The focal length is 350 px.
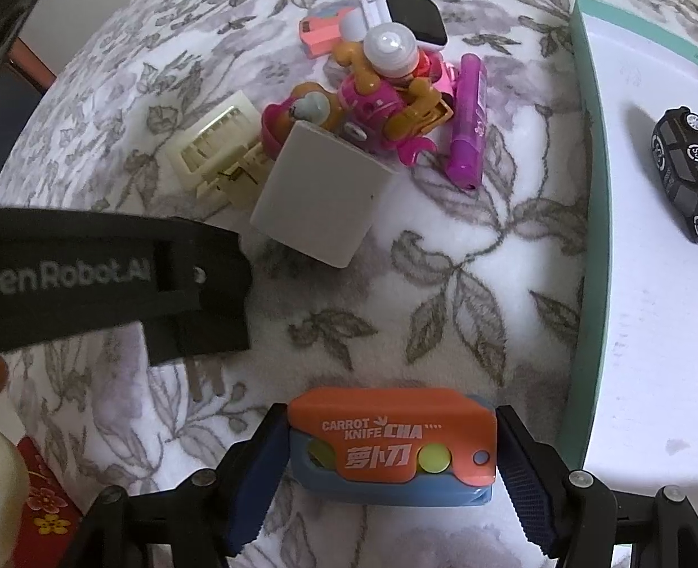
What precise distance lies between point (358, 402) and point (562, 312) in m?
0.086

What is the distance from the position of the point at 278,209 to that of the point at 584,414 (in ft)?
0.408

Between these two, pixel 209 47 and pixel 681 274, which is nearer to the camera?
pixel 681 274

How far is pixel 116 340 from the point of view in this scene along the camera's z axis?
168mm

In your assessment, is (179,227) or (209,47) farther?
(209,47)

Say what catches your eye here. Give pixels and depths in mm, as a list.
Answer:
- carrot knife [391, 442]: 98 mm
- tray [636, 281]: 109 mm

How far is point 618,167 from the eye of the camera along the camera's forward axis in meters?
0.123

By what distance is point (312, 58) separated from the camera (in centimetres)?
19.0

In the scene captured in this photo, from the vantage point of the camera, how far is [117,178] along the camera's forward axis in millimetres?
210

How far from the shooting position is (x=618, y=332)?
0.106 meters

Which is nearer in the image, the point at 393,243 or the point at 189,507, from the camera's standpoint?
the point at 189,507

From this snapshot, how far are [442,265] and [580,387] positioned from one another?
7.1 centimetres

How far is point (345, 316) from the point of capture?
13.9 cm

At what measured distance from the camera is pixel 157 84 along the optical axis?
23.7 centimetres

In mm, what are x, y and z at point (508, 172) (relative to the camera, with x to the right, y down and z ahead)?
(70, -52, 139)

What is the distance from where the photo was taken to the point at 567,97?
14.2cm

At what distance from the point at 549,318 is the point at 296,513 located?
0.429ft

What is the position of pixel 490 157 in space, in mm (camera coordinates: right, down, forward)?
(63, -60, 143)
